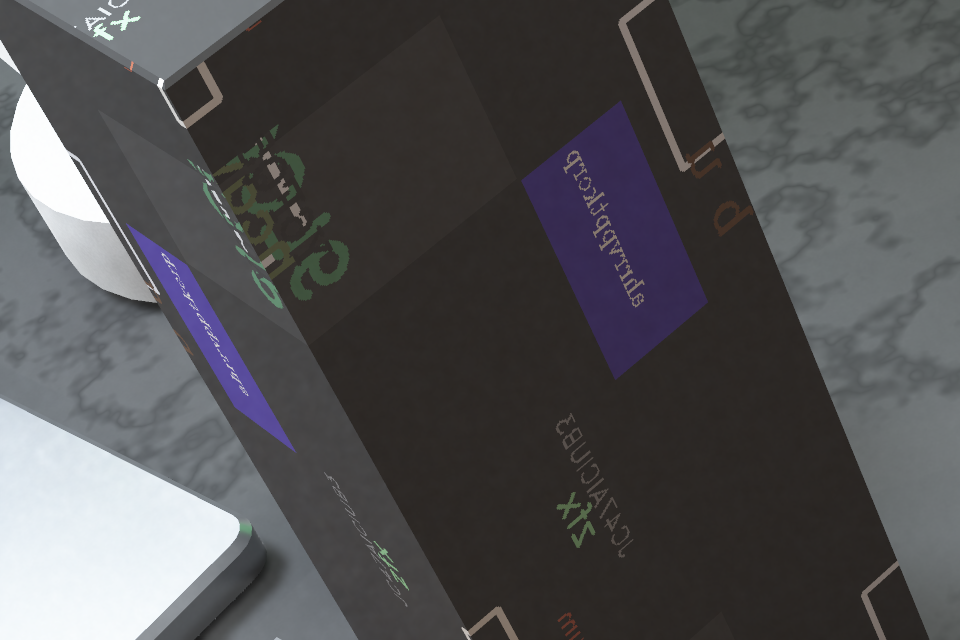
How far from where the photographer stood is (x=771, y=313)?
45.9 centimetres

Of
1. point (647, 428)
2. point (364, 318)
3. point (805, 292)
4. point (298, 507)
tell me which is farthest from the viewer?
point (805, 292)

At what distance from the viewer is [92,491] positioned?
2.104 ft

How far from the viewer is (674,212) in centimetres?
43.9

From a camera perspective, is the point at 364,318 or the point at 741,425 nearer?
the point at 364,318

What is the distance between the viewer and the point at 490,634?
0.449 meters

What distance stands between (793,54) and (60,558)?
215 mm

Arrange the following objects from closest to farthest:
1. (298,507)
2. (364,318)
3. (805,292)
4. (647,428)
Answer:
1. (364,318)
2. (647,428)
3. (298,507)
4. (805,292)

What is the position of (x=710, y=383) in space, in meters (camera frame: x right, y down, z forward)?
(0.037, 0.010, 0.457)

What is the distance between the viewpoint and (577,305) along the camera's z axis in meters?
0.434

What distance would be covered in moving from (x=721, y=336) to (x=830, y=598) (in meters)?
0.064

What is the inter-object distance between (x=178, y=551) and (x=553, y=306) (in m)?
0.205

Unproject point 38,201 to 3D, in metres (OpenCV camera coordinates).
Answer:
(-0.111, -0.030, 0.706)

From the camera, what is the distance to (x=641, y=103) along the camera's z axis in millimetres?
427

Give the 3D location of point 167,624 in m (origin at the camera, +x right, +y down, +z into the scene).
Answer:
(-0.067, 0.065, 0.601)

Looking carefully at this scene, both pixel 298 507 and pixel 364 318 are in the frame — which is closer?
pixel 364 318

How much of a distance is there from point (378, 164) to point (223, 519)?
22.8 cm

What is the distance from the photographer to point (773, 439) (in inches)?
18.51

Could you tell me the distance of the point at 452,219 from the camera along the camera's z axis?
1.359 feet

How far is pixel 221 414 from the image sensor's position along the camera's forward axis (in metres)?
0.665

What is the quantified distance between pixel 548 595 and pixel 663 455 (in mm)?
29

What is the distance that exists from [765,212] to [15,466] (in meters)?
0.184
